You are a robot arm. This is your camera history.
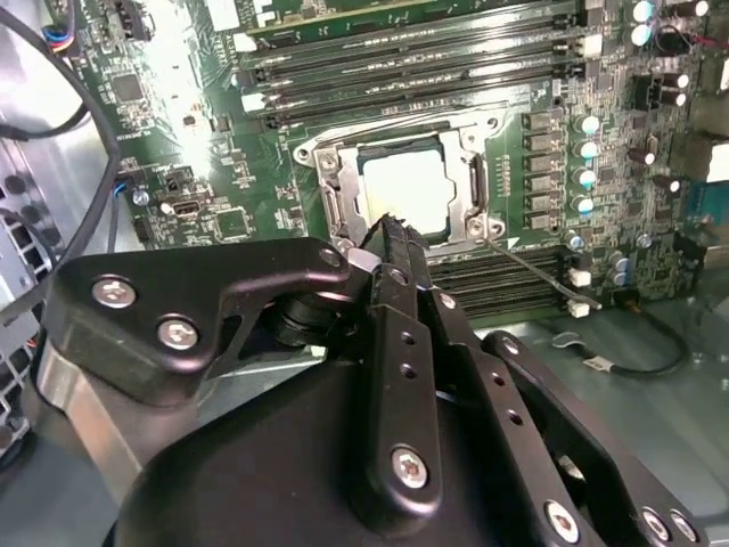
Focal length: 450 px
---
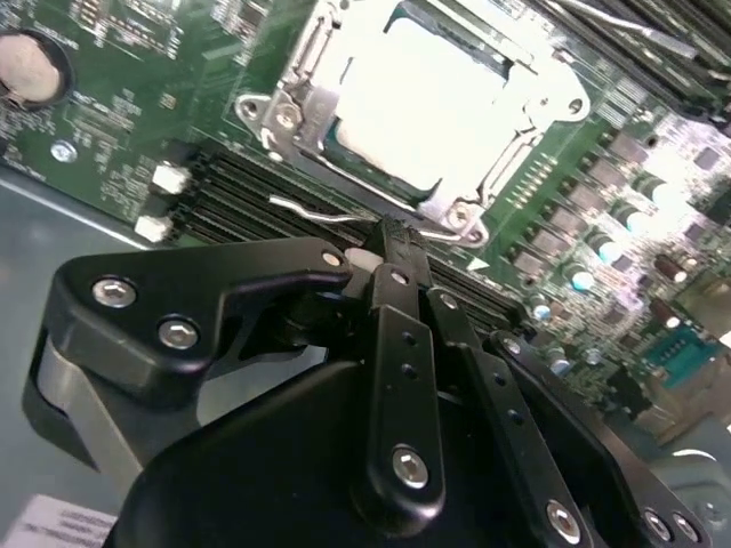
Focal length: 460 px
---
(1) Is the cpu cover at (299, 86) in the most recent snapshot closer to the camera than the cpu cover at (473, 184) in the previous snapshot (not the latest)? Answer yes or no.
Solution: yes
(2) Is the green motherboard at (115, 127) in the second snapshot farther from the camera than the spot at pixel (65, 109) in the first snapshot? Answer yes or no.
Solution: no
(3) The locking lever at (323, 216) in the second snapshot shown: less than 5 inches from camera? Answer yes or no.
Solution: no
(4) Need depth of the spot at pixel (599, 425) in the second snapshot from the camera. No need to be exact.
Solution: 4 inches
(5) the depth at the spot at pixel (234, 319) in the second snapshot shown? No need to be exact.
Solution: 4 inches
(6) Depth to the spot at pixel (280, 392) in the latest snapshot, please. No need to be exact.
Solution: 3 inches
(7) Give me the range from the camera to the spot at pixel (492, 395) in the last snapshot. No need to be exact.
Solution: 3 inches
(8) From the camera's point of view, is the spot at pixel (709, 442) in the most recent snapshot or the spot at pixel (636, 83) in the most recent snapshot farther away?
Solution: the spot at pixel (709, 442) in the most recent snapshot
